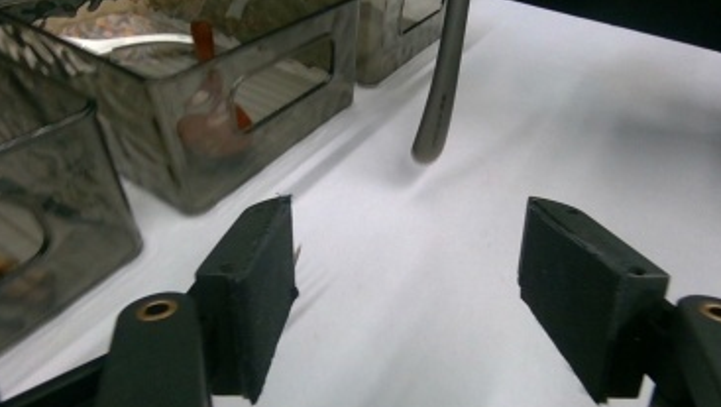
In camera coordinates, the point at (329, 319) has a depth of 18.3 centimetres.
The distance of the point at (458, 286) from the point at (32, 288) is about 17.4 centimetres.
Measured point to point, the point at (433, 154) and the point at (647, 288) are 16.2 centimetres apart.
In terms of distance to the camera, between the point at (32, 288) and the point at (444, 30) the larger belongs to the point at (444, 30).
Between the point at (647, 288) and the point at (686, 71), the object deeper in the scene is the point at (686, 71).
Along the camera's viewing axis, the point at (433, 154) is 22.1 centimetres out.
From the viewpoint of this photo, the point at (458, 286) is 20.1 centimetres away.
